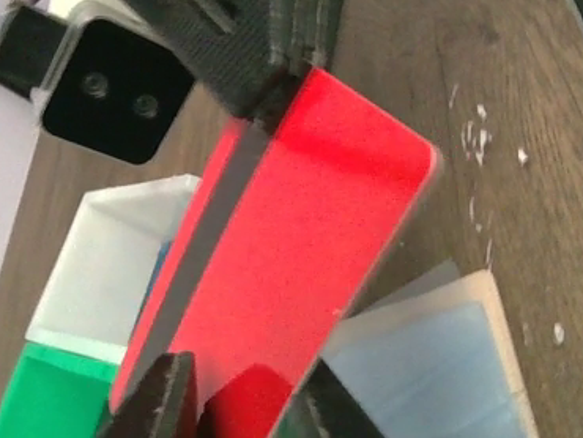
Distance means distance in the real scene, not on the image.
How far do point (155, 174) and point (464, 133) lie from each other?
325 millimetres

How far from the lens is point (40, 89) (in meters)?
0.183

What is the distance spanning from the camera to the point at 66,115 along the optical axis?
185mm

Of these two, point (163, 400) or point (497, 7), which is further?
point (497, 7)

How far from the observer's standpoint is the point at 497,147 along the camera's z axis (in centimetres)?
33.3

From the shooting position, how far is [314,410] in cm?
7.3

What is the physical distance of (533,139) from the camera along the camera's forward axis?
0.320 metres

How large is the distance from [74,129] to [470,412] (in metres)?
0.202

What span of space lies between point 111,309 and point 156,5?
384 mm

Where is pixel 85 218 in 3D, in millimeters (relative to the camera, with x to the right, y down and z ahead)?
(-160, -1, 469)

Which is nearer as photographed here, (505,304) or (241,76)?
(241,76)

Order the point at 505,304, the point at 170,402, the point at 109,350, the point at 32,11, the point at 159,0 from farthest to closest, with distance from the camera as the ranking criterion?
the point at 109,350, the point at 505,304, the point at 32,11, the point at 159,0, the point at 170,402

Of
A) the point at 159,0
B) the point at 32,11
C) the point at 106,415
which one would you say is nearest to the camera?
the point at 159,0

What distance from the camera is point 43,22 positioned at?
0.175 meters

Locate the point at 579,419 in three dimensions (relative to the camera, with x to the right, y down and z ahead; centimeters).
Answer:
(11.1, 7.7, 25.7)

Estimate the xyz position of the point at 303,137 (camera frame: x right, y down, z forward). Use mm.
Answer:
(2, -12, 93)

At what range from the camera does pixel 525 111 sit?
33.0 cm

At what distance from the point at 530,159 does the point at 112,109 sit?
0.710 ft

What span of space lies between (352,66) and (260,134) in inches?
13.99

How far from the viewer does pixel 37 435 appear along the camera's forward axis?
1.420ft

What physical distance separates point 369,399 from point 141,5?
246 millimetres

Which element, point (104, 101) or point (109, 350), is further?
point (109, 350)

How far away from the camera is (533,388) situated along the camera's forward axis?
273mm
